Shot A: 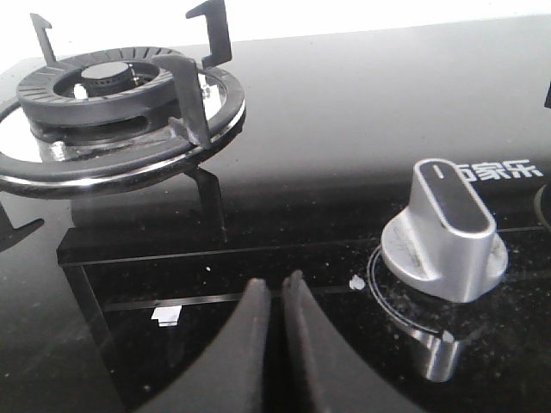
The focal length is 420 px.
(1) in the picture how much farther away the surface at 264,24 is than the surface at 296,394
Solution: 47.8 cm
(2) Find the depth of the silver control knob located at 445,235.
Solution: 13.3 cm
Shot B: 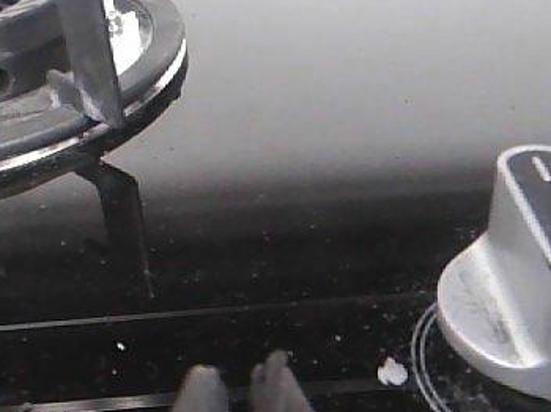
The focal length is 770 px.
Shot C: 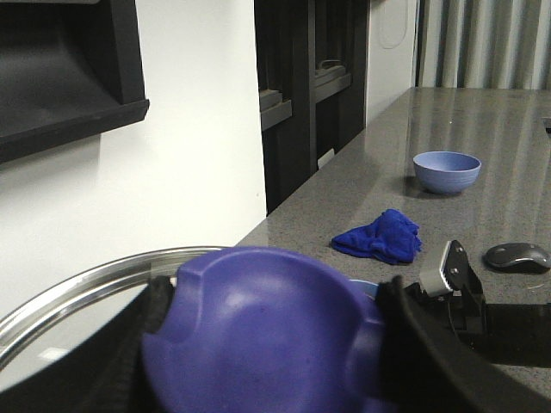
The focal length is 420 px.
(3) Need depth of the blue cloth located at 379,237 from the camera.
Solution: 77.2 cm
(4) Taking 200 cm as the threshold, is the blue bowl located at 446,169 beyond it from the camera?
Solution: no
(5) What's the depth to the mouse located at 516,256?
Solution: 68.9 cm
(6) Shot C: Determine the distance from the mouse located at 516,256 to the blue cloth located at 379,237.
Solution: 21.7 cm
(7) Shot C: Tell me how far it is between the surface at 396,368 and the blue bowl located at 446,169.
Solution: 101.8 cm
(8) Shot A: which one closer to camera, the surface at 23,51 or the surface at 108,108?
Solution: the surface at 108,108
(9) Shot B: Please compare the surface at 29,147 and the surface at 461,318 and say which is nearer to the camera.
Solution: the surface at 461,318
